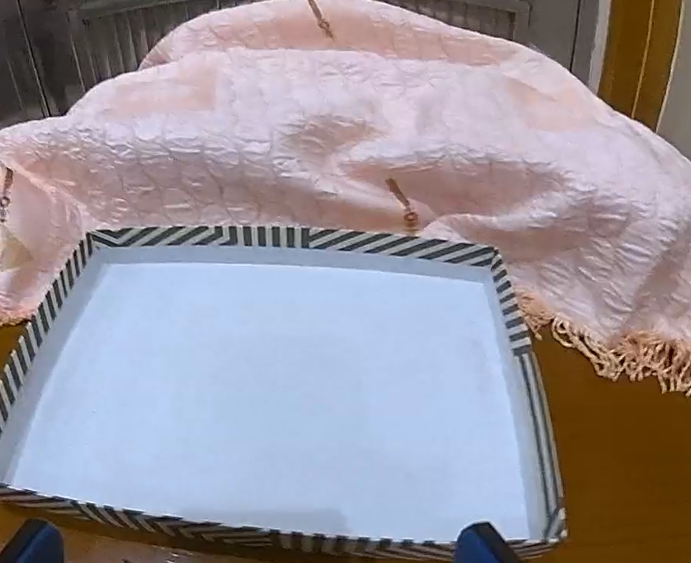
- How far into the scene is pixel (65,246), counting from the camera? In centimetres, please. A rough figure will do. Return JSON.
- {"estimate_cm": 38}
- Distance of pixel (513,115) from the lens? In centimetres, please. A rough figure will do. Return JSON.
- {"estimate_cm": 38}
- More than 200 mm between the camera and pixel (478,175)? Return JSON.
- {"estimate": true}
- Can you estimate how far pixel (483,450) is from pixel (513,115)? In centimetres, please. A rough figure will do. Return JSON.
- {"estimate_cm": 28}
